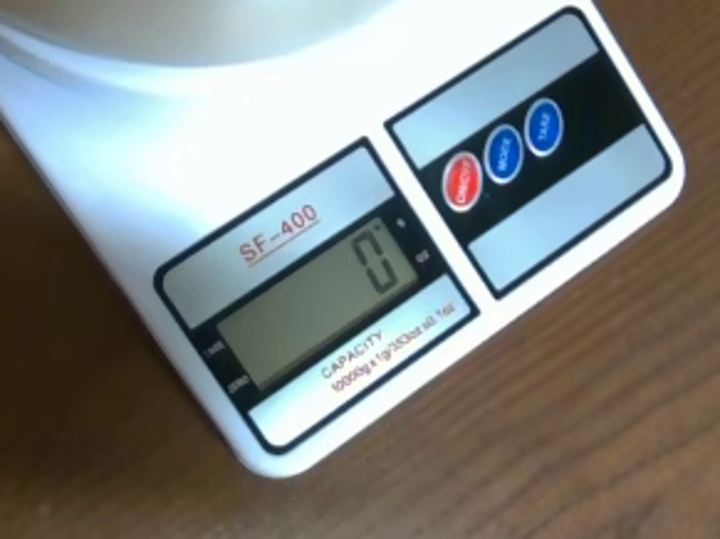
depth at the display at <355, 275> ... 205 millimeters
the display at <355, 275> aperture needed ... 19 millimeters
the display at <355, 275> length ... 50 millimeters
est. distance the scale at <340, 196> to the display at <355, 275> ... 21 millimeters
